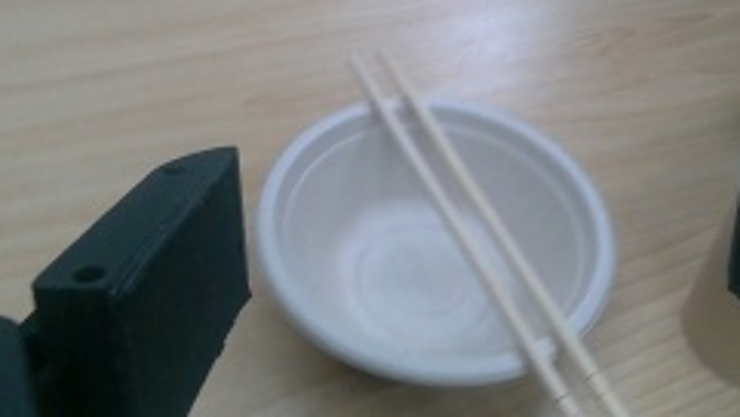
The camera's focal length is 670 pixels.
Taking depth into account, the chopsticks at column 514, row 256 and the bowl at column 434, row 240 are 5 centimetres apart.
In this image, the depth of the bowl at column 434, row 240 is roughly 30 centimetres.
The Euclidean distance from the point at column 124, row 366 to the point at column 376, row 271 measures 22 centimetres.
